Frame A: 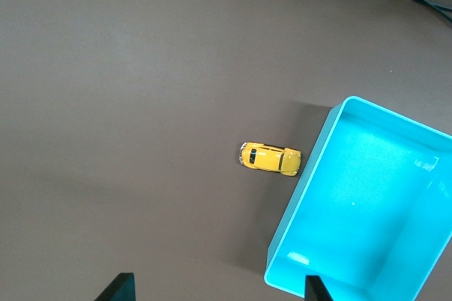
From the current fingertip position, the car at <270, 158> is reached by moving 0.065 m right, 0.051 m up and 0.349 m forward.
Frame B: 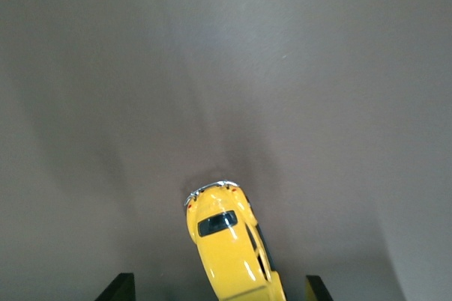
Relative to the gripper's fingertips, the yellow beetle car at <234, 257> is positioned 0.006 m right, 0.004 m up and 0.027 m forward.
